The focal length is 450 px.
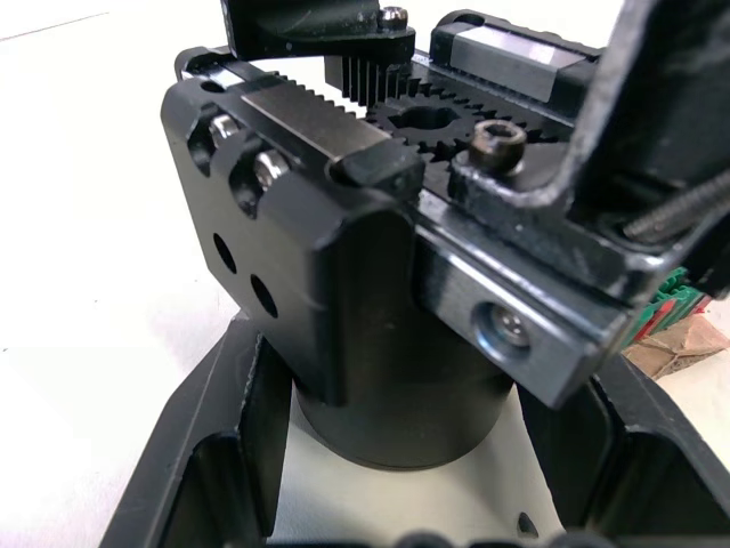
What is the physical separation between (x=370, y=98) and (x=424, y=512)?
77mm

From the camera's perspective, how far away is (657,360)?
0.331ft

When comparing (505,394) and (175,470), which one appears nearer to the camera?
(175,470)

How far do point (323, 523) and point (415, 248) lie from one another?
59 mm

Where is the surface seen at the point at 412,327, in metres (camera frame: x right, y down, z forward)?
(0.006, 0.007, 0.059)

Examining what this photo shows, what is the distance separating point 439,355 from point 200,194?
42mm

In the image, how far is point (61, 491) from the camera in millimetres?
84

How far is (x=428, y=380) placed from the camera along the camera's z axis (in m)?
0.067

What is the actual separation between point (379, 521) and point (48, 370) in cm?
8.1

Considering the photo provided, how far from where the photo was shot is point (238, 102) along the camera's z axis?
0.062 m

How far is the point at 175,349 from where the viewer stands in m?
0.106

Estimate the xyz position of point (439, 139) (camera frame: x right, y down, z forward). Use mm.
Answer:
(10, -18, 61)

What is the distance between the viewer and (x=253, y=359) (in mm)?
68

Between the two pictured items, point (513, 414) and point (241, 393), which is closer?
point (241, 393)

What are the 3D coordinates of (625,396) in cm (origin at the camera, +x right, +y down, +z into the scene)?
(3.6, 1.7, 6.2)

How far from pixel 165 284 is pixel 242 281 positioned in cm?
6.6

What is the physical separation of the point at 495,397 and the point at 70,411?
8.8 cm

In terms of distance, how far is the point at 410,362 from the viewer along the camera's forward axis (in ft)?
0.205

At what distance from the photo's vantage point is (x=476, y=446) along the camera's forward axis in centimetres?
9.3

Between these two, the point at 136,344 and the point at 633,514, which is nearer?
the point at 633,514

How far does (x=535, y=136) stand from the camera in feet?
0.200
